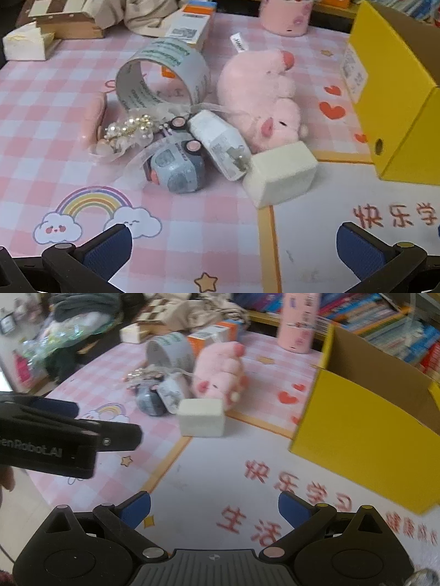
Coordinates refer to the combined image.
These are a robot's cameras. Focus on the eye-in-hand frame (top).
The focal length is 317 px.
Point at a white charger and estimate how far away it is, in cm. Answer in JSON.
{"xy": [220, 143], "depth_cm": 24.0}
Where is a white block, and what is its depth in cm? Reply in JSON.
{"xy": [281, 173], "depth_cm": 24.2}
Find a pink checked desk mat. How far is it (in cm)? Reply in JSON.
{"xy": [23, 154], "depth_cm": 26.6}
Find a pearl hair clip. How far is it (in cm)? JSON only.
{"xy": [126, 131], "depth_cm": 24.9}
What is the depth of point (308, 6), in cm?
47.7
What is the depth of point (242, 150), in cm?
24.9
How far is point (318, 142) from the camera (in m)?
0.330
